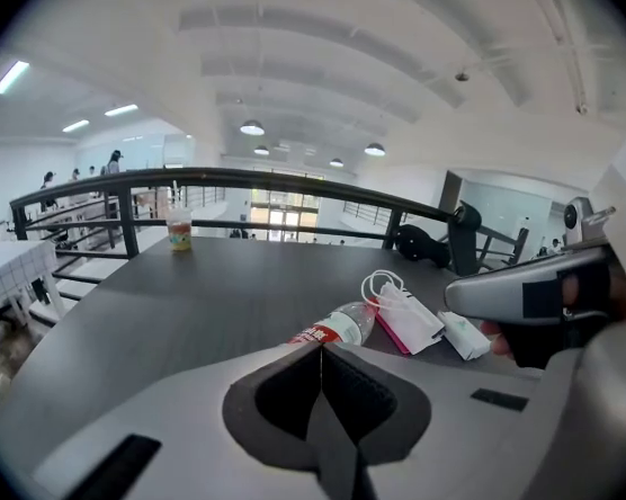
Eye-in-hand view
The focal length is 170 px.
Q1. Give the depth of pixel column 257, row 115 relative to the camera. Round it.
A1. Its depth is about 477cm.

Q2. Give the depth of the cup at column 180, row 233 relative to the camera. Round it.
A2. Its depth is about 46cm.

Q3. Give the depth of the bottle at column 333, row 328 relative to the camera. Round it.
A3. Its depth is about 19cm.

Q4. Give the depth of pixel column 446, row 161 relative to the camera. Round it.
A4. Its depth is about 336cm.

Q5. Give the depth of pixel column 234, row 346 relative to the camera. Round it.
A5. Its depth is about 21cm.

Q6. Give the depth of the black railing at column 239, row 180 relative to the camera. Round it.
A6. Its depth is about 67cm.

